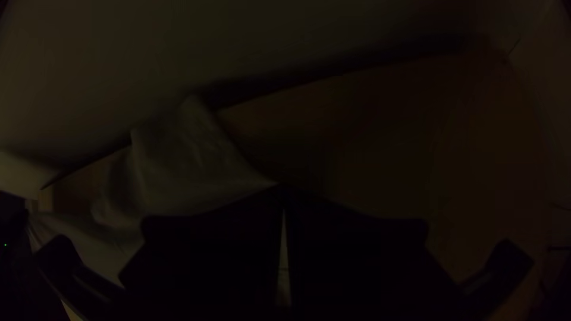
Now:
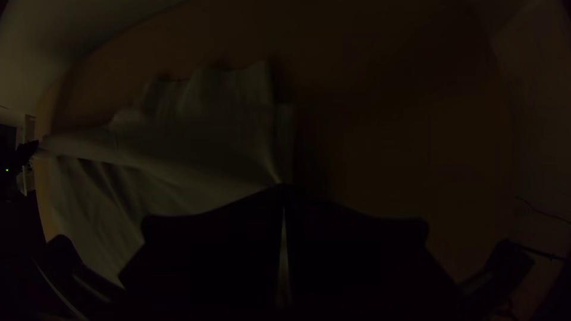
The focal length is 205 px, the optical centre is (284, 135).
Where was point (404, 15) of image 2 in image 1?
[442, 126]
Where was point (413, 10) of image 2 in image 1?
[451, 108]
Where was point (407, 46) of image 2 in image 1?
[446, 191]
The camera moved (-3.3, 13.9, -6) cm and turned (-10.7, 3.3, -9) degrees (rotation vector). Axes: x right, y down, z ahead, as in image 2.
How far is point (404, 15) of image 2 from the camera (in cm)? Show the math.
In image 1: (442, 126)
Lens distortion: too large to triangulate
Depth by eye ≈ 19.1 cm
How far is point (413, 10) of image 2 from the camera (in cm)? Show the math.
In image 1: (451, 108)
Lens distortion: too large to triangulate
Depth by eye ≈ 19.0 cm
